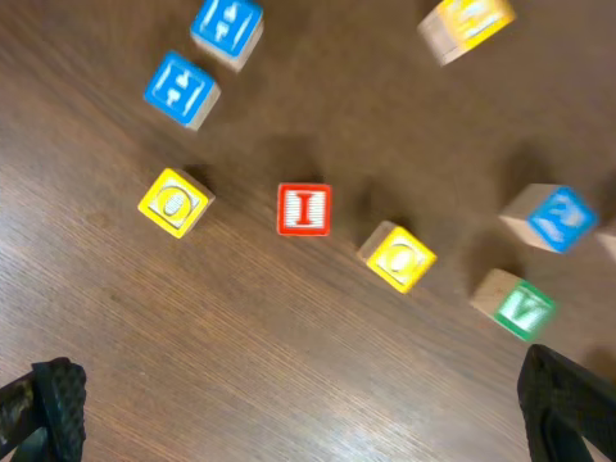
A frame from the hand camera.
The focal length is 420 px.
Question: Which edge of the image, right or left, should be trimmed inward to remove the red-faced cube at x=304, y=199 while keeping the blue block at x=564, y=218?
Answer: left

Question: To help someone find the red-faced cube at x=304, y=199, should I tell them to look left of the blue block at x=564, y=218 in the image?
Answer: yes

